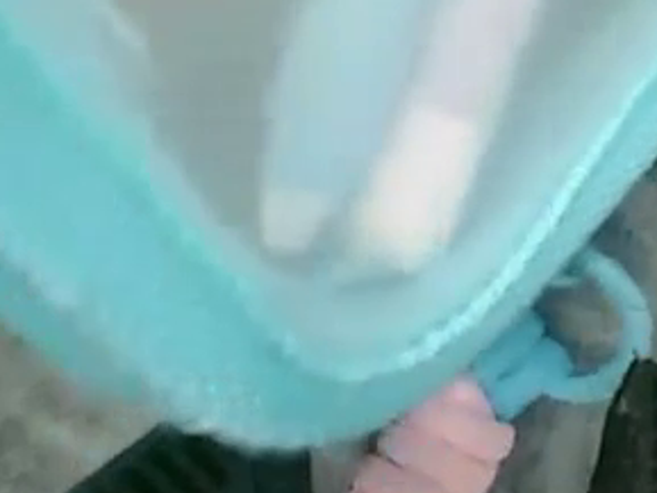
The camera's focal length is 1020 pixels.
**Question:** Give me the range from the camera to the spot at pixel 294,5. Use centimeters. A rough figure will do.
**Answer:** 13

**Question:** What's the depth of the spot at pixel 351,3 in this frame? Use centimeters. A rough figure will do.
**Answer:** 13

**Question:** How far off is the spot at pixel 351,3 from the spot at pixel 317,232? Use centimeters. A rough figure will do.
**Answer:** 3

